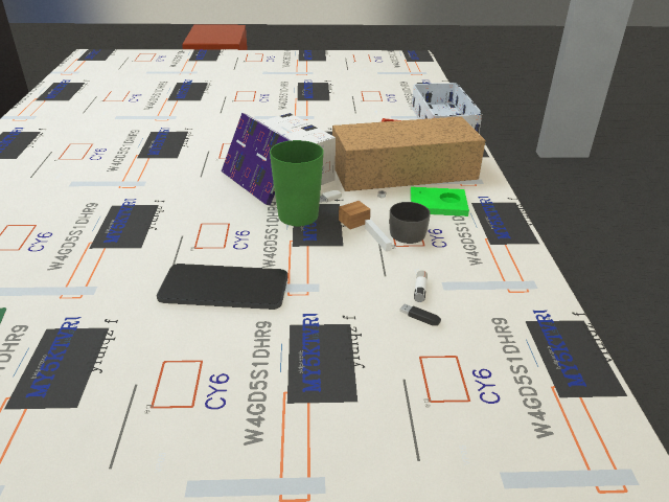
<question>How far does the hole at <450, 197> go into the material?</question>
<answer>0.01 m.</answer>
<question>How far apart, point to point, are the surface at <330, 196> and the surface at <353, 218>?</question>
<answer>0.09 m.</answer>
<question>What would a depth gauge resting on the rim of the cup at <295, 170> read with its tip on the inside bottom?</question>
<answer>0.10 m.</answer>
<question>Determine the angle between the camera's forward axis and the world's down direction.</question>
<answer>55 degrees.</answer>
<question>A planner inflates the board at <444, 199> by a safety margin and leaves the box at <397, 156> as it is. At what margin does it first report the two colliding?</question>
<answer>0.02 m.</answer>
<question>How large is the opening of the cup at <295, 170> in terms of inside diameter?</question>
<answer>0.07 m.</answer>
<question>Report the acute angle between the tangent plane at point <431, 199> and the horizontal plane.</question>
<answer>0 degrees.</answer>
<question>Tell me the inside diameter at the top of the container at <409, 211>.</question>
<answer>0.06 m.</answer>
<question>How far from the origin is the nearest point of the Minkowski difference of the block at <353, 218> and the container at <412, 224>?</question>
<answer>0.03 m.</answer>
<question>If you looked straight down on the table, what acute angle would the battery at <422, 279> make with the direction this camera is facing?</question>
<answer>10 degrees.</answer>
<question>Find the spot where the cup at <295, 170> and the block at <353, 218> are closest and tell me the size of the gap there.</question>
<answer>0.03 m.</answer>
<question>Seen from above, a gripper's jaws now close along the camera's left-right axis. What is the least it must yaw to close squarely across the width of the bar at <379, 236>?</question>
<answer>24 degrees.</answer>
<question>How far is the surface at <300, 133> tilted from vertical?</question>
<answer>90 degrees.</answer>
